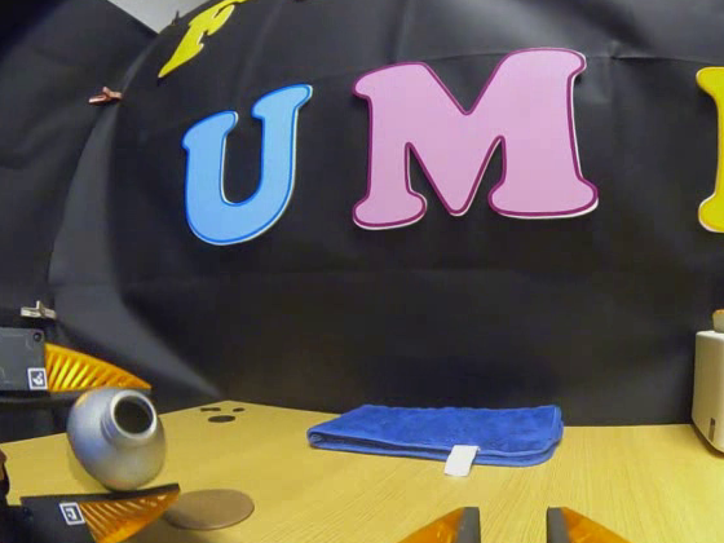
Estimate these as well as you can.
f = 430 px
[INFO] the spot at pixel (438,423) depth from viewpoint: 58 cm
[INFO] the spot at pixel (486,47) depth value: 58 cm
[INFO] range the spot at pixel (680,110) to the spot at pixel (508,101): 26 cm
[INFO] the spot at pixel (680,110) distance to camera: 43 cm
